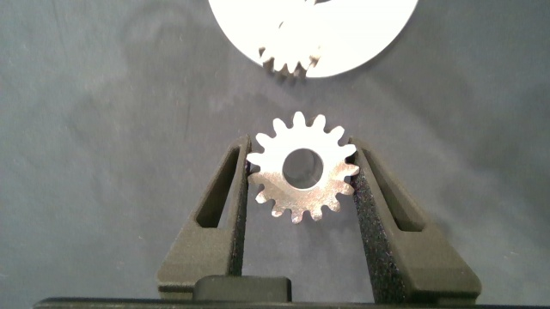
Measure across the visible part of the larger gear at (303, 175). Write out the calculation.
True span ≈ 3.7 cm
Endpoints: (294, 115), (310, 214)
Apparent span = √((310 − 294)² + (214 − 115)²) = 100 px
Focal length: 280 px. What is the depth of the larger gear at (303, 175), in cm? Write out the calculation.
Depth = focal length × true span ÷ apparent span = 280 × 3.7 ÷ 100 = 10.4 cm
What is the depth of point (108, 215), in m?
0.192
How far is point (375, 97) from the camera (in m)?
0.189
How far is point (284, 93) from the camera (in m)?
0.188
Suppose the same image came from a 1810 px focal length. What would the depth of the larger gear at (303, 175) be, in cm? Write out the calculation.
Depth = focal length × true span ÷ apparent span = 1810 × 3.7 ÷ 100 = 67.0 cm
